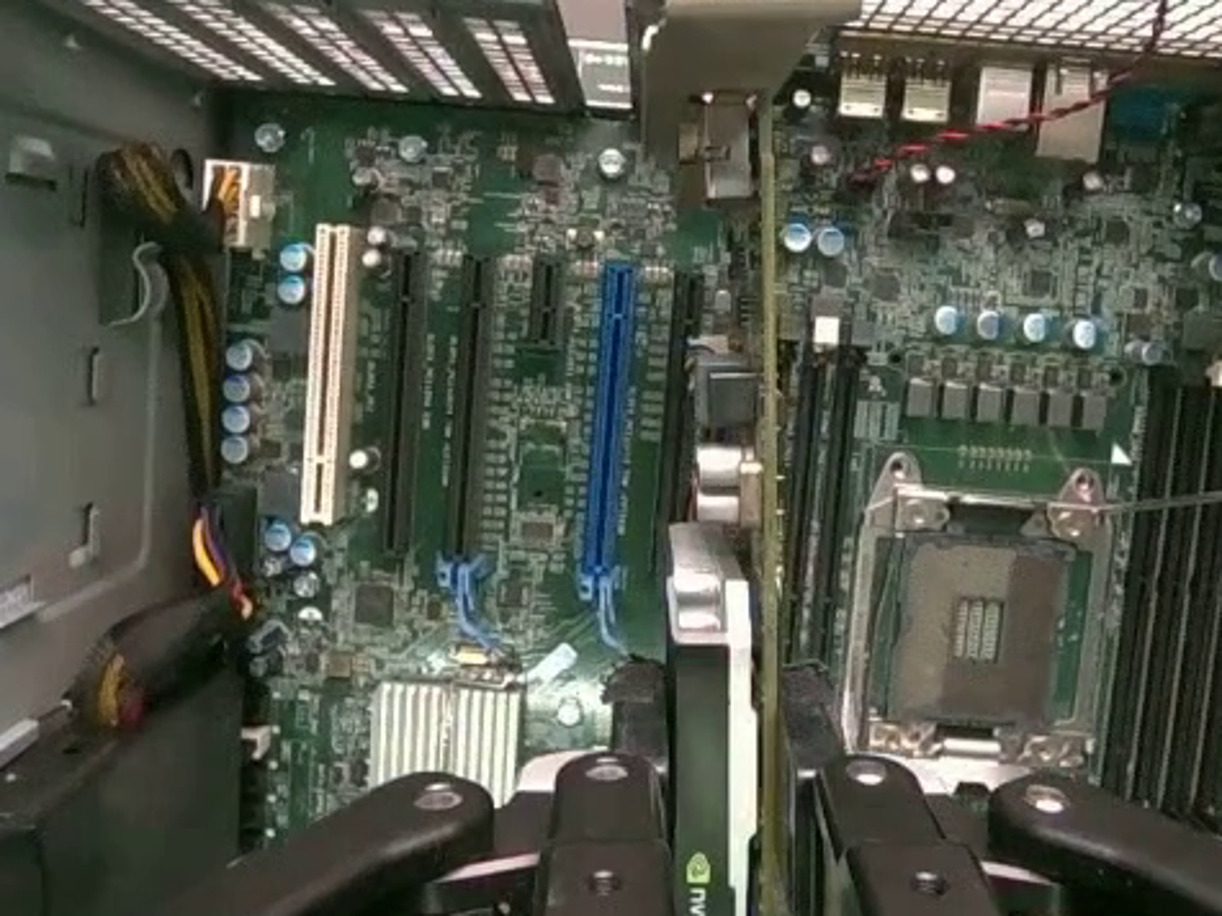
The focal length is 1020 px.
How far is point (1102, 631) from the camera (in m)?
0.31
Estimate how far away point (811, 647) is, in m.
0.30
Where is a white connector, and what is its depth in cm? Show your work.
Location: (335, 297)
Edge pixels: (323, 524), (340, 226)
Size in the image = √((340 - 323)² + (524 - 226)²) = 298 px
True size ≈ 8.5 cm
Distance from the camera = focal length · true size / size in the image = 1020 · 8.5 / 298 = 29.1 cm
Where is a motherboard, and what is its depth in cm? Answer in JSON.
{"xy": [495, 361], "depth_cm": 30.0}
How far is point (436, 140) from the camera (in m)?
0.30
